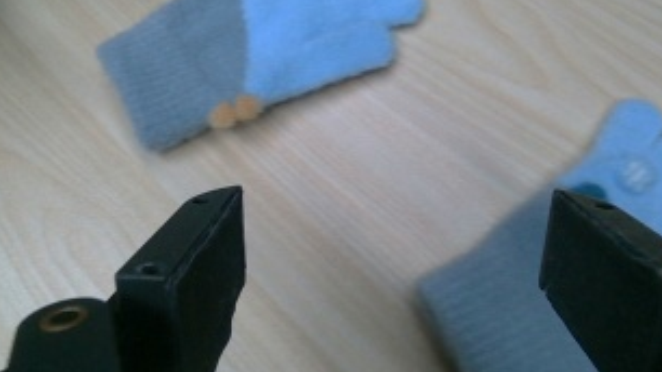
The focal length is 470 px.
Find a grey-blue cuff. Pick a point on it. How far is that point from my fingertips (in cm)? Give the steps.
Where the fingertips would meet: at (384, 209), depth ≈ 11.2 cm
Grey-blue cuff: at (174, 61), depth ≈ 18.0 cm
Ahead = object depth - fingertip depth = 18.0 - 11.2 = 6.8 cm
Right of the fingertips ≈ -7.5 cm
Down from the fingertips ≈ -5.3 cm
Total distance = √(ahead² + right² + down²) = √(6.8² + (-7.5)² + (-5.3)²) = 11.4 cm
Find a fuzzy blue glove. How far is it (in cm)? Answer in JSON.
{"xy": [280, 27], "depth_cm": 18.8}
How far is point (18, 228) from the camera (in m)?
0.174
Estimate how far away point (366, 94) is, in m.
0.188
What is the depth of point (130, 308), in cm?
6.5
